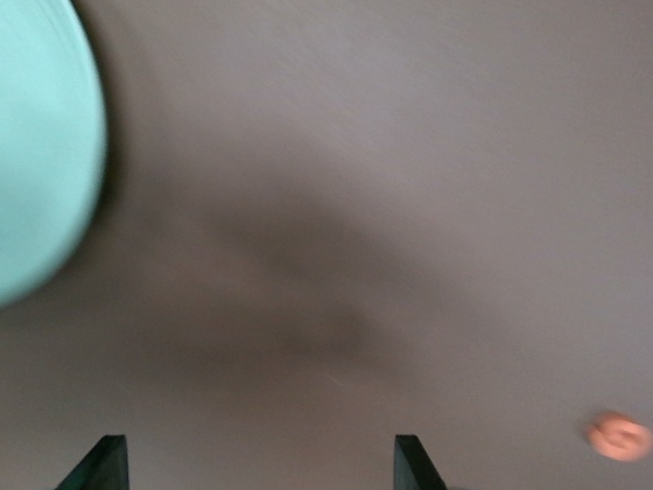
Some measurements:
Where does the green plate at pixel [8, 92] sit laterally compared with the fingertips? 126 mm left
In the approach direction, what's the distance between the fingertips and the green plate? 65 mm
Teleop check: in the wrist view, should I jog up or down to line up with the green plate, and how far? 144 mm up
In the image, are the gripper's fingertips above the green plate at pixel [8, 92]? no
